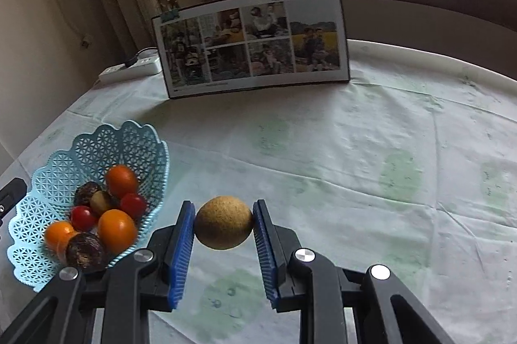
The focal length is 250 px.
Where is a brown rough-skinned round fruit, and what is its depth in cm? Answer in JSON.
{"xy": [225, 221], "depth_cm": 11.0}
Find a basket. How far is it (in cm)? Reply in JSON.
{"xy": [136, 145], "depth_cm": 28.2}
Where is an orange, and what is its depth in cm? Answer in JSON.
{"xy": [120, 177], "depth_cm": 24.3}
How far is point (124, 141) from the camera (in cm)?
29.0
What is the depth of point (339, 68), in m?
0.324
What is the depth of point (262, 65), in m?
0.354
